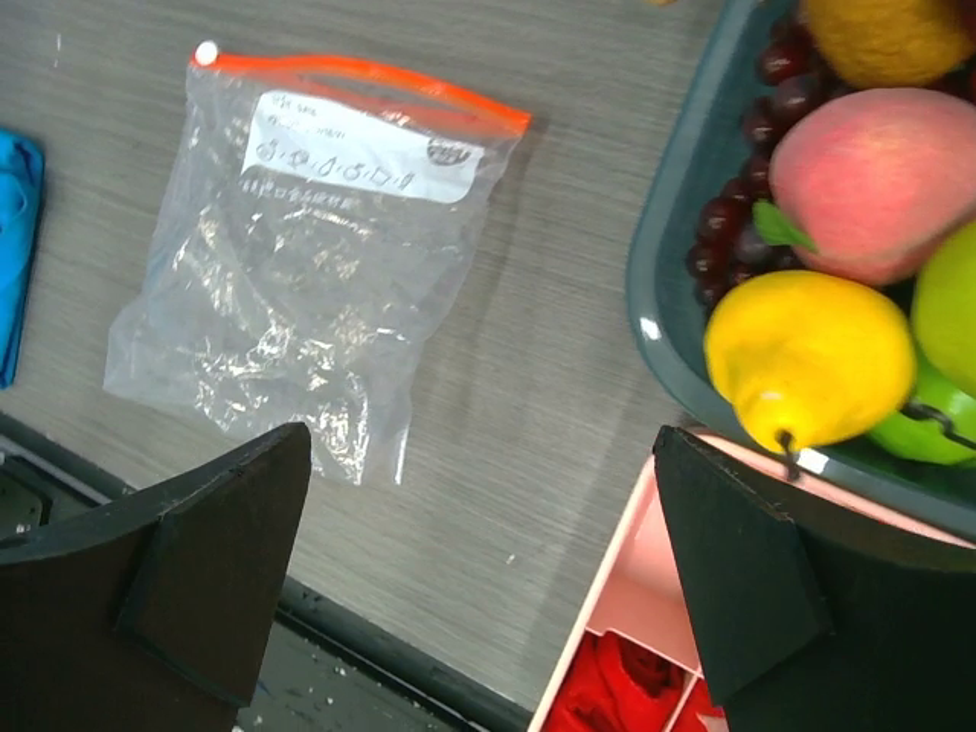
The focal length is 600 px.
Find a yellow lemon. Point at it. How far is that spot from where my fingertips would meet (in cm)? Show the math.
Where the fingertips would meet: pixel (479, 437), depth ≈ 14.9 cm
Yellow lemon: pixel (809, 354), depth ≈ 21.5 cm
Forward = object depth − fingertip depth = 21.5 − 14.9 = 6.6 cm
Right of the fingertips ≈ 11.8 cm
Down from the fingertips ≈ -2.2 cm
Distance = √(forward² + right² + down²) = √(6.6² + 11.8² + (-2.2)²) = 13.7 cm
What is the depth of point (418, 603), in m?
0.425
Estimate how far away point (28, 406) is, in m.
0.541
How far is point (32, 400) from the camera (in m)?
0.538
